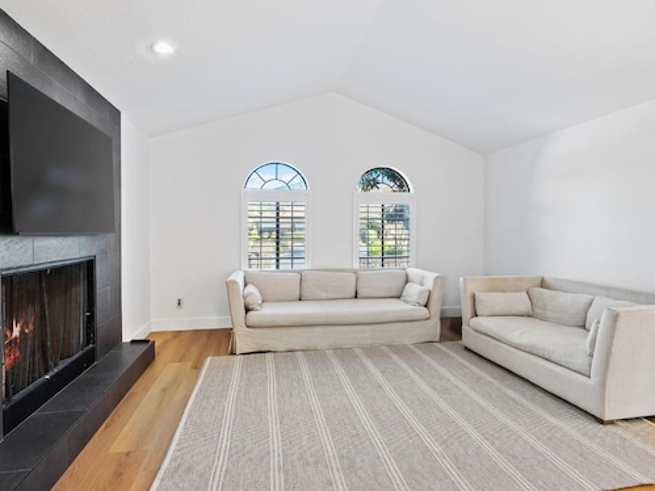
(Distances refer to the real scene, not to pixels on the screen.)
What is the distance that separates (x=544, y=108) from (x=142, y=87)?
3729 mm

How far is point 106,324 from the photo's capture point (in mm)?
3406

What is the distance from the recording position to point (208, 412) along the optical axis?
105 inches

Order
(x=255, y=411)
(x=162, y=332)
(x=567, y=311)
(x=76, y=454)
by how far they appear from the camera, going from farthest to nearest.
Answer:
1. (x=162, y=332)
2. (x=567, y=311)
3. (x=255, y=411)
4. (x=76, y=454)

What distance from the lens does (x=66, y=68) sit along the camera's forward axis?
8.94 ft

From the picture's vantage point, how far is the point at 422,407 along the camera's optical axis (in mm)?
2703

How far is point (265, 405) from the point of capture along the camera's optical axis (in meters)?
2.79

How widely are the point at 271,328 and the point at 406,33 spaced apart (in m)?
2.98

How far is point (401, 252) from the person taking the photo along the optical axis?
5.37 meters

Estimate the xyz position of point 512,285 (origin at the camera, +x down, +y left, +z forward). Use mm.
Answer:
(419, -1956, 4091)

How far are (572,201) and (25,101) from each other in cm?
454

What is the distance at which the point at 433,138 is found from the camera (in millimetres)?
5382

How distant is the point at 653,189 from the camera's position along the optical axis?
3.10 meters

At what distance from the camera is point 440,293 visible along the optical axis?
169 inches

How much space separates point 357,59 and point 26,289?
3435mm

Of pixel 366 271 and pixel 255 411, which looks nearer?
pixel 255 411

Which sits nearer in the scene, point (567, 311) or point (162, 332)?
point (567, 311)

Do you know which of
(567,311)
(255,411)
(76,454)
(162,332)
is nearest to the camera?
(76,454)

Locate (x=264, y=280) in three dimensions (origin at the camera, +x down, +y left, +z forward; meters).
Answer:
(0.40, 0.72, 4.59)

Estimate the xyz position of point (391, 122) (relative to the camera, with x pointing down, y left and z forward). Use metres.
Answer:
(-1.67, -0.88, 5.26)

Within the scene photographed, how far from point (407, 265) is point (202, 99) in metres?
3.26

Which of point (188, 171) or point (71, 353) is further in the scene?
point (188, 171)

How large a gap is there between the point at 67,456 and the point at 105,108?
106 inches
